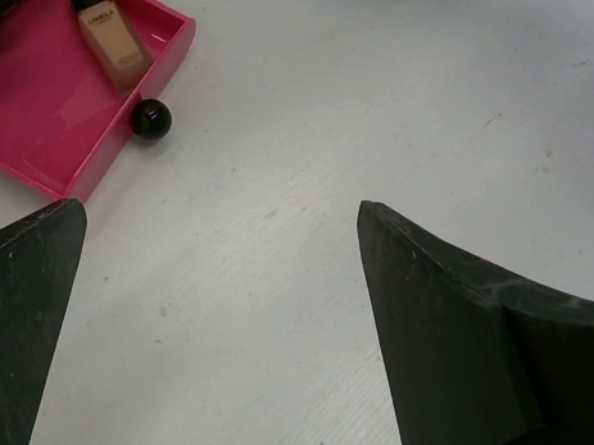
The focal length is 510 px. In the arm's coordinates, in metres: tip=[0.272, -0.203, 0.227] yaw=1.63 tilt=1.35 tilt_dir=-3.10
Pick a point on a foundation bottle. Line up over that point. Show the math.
Foundation bottle: pixel (112, 39)
Spot straight below the gripper: (203, 322)
Error right in the picture ≈ -0.077 m
Error up in the picture ≈ 0.194 m
Picture right, in the arm's axes = (cos(yaw), sin(yaw)) = (cos(1.63), sin(1.63)) = (-0.059, 0.998)
Picture up, in the arm's axes = (-sin(yaw), cos(yaw)) = (-0.998, -0.059)
Move = error right × picture right + error up × picture up = -0.077 × (-0.059, 0.998) + 0.194 × (-0.998, -0.059) = (-0.189, -0.088) m
Target = tip + move = (0.272, -0.203) + (-0.189, -0.088) = (0.083, -0.291) m
Distance to move = √((-0.189)² + (-0.088)²) = 0.208 m
Lined up to begin with (within 0.02 m)? 0.208 ≥ 0.02, so no
